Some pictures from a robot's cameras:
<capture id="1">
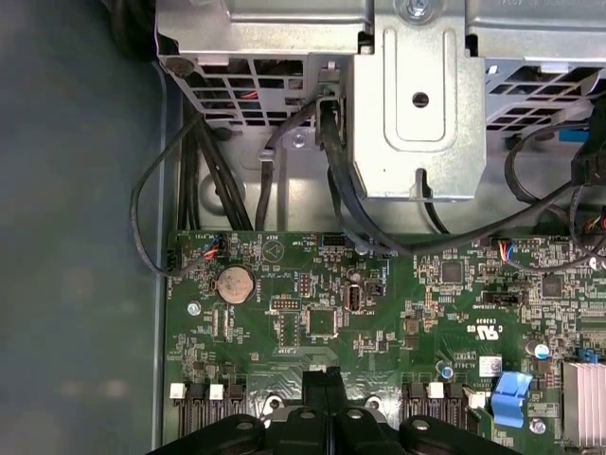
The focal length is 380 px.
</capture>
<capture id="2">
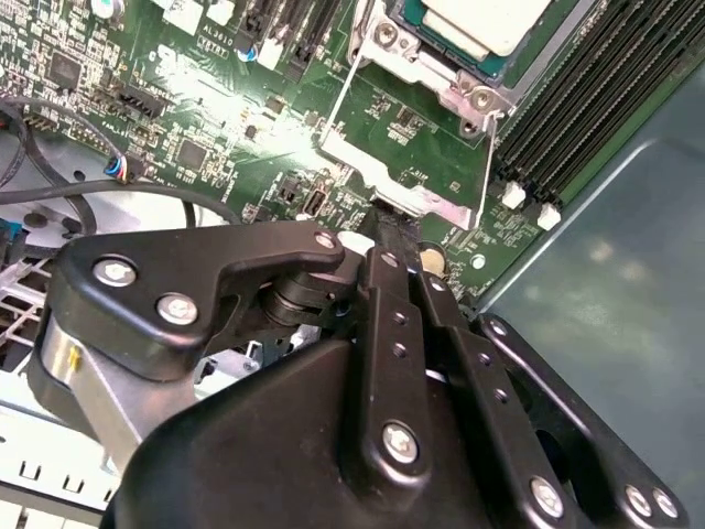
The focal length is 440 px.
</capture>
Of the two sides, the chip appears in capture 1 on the right.
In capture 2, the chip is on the left.
